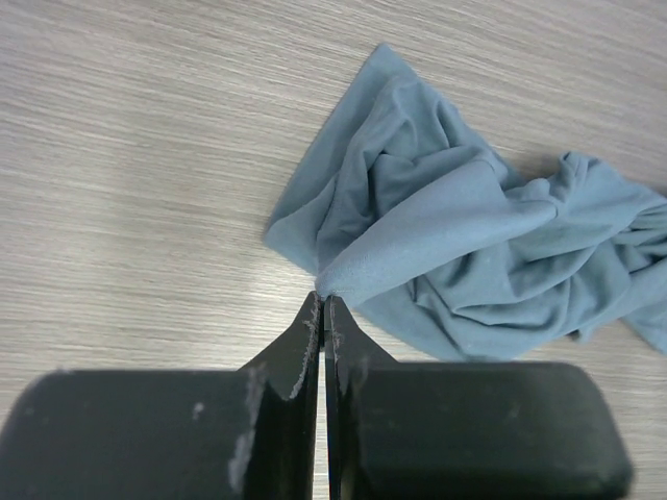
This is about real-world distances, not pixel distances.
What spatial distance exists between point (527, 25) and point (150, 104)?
340 mm

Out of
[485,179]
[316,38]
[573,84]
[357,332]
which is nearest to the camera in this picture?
[357,332]

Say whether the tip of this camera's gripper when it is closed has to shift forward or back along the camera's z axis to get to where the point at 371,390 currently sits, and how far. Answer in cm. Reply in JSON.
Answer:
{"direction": "back", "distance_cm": 11.5}

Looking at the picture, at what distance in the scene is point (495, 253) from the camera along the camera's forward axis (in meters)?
0.309

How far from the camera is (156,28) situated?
0.291 metres

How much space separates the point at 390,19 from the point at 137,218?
0.258 metres

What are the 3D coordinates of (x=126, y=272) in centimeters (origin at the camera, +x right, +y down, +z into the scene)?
(-14.8, 1.4, 28.9)

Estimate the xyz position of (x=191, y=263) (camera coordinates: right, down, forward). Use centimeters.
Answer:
(-10.6, 0.8, 30.1)

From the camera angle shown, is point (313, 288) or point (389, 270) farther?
point (313, 288)

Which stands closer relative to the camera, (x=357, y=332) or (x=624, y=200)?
(x=357, y=332)

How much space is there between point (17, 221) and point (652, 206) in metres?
0.488

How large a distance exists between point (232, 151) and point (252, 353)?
155 millimetres

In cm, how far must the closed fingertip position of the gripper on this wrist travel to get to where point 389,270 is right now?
7.2

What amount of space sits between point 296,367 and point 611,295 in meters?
0.372

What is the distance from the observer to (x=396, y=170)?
30.6cm

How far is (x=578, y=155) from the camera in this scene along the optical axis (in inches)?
13.38

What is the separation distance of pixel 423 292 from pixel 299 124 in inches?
6.44

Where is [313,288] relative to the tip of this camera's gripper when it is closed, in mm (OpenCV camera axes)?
(-14, 10, 177)

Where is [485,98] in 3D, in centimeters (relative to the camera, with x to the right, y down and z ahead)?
(13.5, -13.8, 36.5)

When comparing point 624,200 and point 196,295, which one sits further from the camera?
point 624,200

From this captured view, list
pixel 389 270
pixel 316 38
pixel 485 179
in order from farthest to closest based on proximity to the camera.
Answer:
pixel 316 38 → pixel 485 179 → pixel 389 270

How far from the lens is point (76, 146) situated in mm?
279

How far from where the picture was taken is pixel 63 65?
27.6cm

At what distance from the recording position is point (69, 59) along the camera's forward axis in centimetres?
27.7

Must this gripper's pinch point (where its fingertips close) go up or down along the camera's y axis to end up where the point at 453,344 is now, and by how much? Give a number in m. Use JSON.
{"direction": "down", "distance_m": 0.058}

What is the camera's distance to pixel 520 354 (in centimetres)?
37.9

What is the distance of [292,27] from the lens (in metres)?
0.317
